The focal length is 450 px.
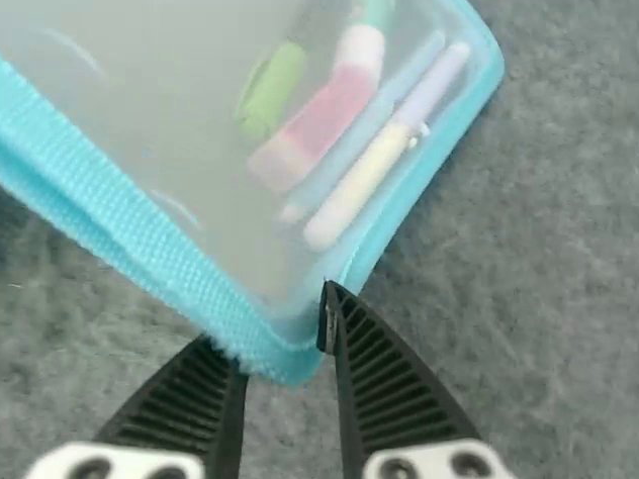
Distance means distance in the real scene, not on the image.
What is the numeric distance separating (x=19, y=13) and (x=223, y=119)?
0.086m

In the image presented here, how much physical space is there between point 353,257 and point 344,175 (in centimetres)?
3.6

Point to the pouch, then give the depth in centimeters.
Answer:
[147, 127], 17.9 centimeters

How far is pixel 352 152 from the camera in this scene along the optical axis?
192mm

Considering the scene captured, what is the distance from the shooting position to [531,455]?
0.667ft

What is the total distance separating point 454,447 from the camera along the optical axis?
0.251ft

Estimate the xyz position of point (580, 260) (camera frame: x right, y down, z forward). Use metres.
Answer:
(0.129, 0.010, 0.223)

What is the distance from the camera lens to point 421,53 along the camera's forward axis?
0.679ft

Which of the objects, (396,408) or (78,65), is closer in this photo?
(396,408)

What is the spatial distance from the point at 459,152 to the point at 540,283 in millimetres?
74

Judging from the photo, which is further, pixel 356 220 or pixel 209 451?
pixel 356 220

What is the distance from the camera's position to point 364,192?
7.34 inches

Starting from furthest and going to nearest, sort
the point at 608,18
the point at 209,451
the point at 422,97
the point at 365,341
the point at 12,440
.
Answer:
1. the point at 608,18
2. the point at 422,97
3. the point at 12,440
4. the point at 365,341
5. the point at 209,451

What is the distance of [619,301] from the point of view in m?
0.223

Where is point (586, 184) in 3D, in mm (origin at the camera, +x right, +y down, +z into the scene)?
(136, -28, 230)

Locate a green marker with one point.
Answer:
(271, 93)

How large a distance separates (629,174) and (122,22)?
252mm

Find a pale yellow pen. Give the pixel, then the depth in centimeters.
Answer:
[365,177], 18.8 centimeters

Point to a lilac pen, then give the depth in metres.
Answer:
[432,83], 0.203 metres

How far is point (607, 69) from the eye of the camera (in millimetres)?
244

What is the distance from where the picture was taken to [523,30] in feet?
0.779
